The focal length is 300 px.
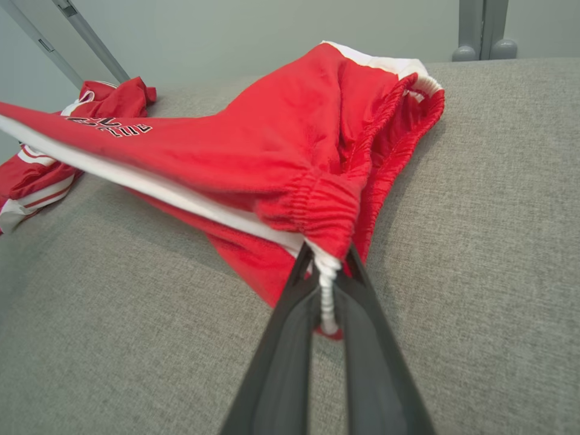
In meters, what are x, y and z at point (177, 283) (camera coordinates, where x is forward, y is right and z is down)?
(0.188, -0.068, 0.040)

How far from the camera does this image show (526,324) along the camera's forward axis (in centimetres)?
10.8

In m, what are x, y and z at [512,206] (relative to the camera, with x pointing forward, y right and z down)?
(0.137, 0.110, -0.006)

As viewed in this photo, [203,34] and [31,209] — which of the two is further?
[203,34]

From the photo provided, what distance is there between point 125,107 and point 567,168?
0.418 m

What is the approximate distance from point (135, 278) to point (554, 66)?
0.322m

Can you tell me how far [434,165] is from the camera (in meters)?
0.169

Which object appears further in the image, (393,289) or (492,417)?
(393,289)

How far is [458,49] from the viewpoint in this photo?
445 mm

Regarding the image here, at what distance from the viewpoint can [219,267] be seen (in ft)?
0.600

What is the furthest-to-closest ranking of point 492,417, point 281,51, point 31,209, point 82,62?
point 82,62 → point 281,51 → point 31,209 → point 492,417

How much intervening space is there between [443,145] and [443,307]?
0.104 meters

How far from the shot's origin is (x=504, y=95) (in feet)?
0.603

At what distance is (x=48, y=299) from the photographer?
0.233 metres

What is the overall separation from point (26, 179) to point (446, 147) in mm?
387

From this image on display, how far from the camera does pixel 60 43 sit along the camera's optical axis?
0.748 meters

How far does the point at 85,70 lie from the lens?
0.794 metres

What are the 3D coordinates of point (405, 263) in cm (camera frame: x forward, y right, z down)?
(14.1, 5.6, 2.2)

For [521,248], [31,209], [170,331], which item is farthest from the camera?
[31,209]

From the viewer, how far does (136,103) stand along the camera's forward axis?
36.3 cm

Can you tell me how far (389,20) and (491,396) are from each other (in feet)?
1.788

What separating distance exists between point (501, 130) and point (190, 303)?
211mm

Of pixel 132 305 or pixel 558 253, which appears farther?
pixel 132 305
